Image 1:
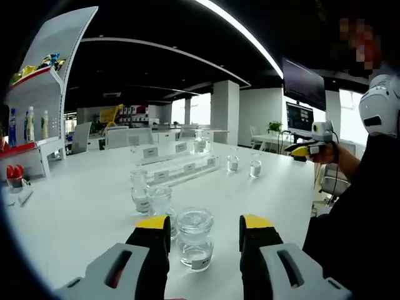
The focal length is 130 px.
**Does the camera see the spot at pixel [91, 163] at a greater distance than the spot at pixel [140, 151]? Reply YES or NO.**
YES

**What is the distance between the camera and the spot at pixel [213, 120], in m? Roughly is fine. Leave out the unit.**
4.80

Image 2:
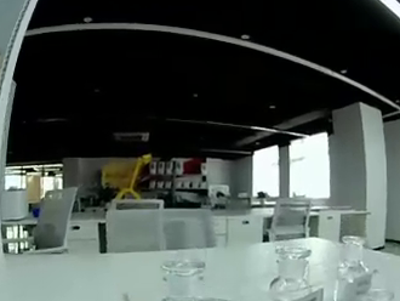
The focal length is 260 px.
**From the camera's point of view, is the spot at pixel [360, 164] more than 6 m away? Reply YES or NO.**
NO

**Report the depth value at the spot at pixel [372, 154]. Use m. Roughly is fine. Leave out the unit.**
3.60

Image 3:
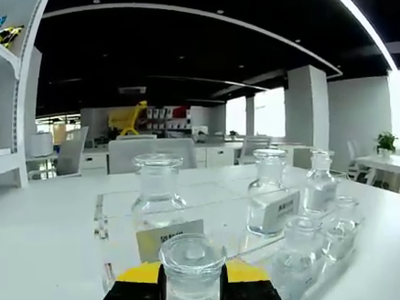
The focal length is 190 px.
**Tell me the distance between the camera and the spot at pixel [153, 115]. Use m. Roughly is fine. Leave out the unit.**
5.47

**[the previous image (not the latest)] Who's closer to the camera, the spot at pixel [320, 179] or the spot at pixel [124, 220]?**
spot at pixel [124, 220]

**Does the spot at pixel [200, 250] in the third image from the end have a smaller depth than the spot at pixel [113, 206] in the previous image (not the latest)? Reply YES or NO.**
YES

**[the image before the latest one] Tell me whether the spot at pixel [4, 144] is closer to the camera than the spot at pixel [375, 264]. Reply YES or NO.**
NO

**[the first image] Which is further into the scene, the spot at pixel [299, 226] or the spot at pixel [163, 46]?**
spot at pixel [163, 46]

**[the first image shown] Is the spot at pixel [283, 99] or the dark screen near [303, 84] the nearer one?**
dark screen near [303, 84]

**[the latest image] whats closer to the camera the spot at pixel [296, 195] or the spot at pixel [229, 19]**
spot at pixel [296, 195]

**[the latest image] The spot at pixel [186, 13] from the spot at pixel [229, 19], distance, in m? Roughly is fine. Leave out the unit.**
0.65

